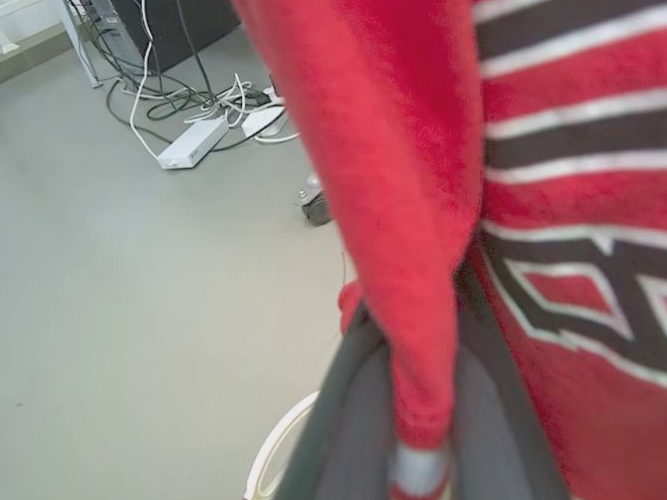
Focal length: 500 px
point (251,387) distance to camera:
708mm
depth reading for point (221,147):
1292mm
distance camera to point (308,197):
906mm
